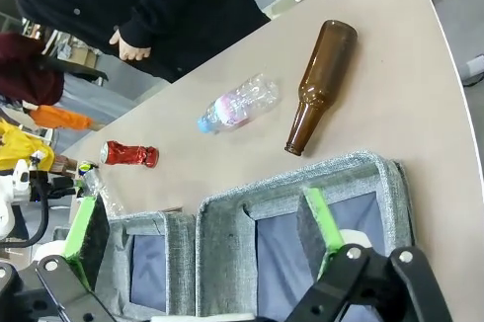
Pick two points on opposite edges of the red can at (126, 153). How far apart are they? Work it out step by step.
True size ≈ 13.3 cm
Opposite edges: (101, 152), (158, 156)
Size in pixels = sqrt((158 - 101)^2 + (156 - 152)^2) = 57 px
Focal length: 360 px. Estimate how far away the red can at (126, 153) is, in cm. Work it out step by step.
Depth = focal length * true size / size in pixels = 360 * 13.3 / 57 = 84.0 cm
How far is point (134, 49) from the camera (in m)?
0.815
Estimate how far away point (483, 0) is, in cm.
107.2
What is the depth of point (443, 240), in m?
0.304
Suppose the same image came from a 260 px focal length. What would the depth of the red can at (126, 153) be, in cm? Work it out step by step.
Depth = focal length * true size / size in pixels = 260 * 13.3 / 57 = 60.7 cm
